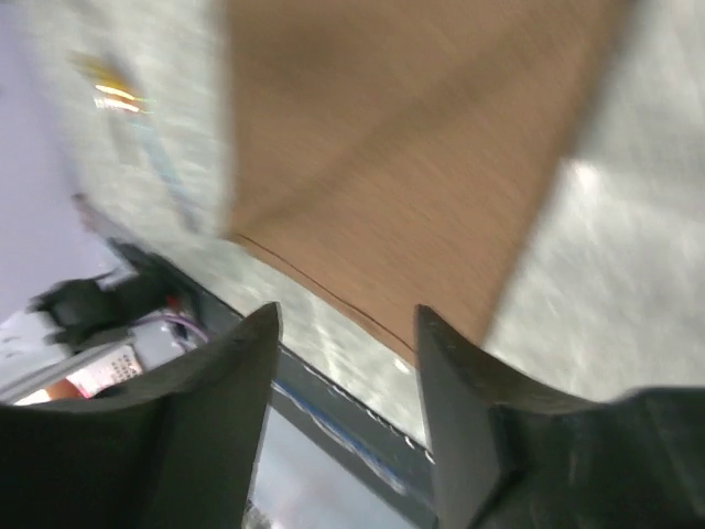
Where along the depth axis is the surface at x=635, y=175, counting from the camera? ~16.7 centimeters
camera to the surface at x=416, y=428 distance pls ~34.4 centimeters
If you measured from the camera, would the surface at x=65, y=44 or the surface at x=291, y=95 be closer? the surface at x=291, y=95
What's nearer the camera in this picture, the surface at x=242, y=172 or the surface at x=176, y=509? the surface at x=176, y=509
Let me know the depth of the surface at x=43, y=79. ~61.4 centimeters
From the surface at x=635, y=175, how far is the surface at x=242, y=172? ~28.0 centimeters
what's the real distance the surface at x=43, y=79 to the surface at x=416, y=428 ~69.1 centimeters
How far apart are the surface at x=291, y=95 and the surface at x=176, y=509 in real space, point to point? ~25.3 centimeters
